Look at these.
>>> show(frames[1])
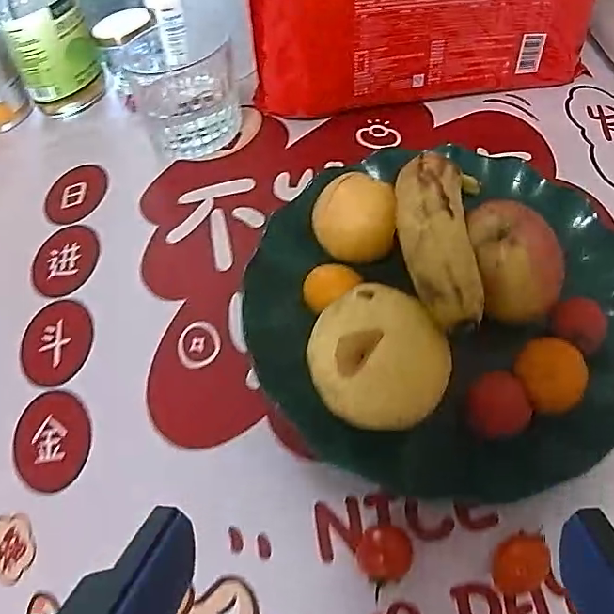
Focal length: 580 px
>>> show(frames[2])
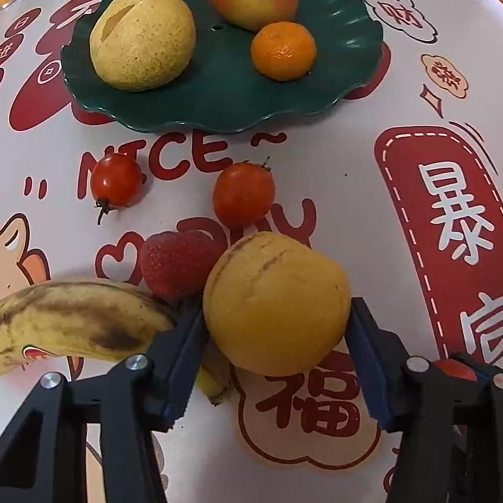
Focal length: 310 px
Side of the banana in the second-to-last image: right.
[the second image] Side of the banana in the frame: left.
